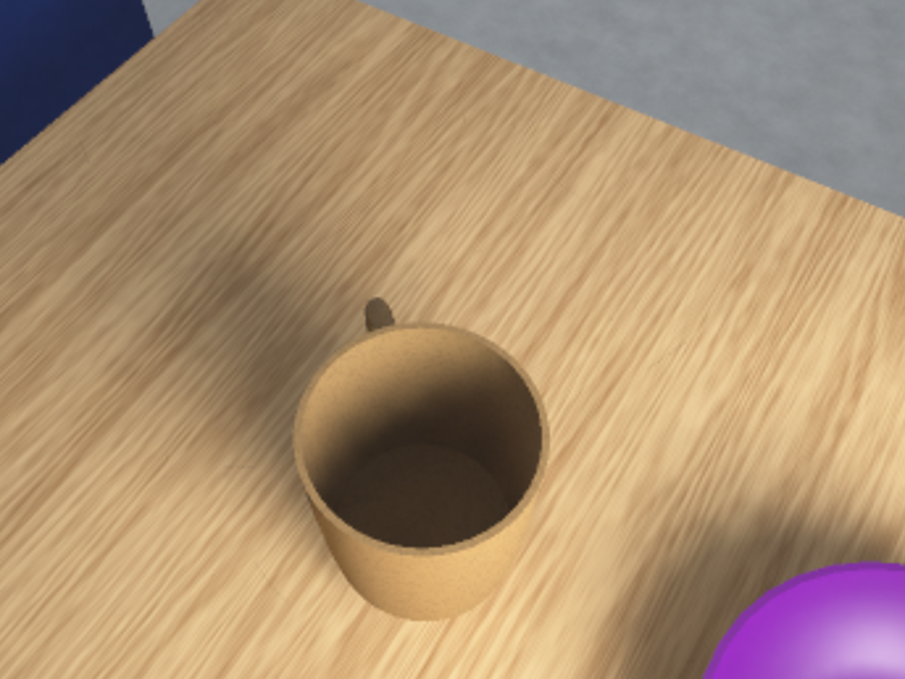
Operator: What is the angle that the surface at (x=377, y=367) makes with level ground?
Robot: 89 deg
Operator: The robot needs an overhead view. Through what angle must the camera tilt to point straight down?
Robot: 32 deg
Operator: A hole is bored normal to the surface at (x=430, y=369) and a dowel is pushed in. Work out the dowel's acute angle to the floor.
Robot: 1 deg
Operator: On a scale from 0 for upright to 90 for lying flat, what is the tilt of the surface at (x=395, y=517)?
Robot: 90 deg
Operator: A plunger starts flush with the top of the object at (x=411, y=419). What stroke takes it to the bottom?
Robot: 10.1 cm
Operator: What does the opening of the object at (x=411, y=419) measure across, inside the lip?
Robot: 8.8 cm
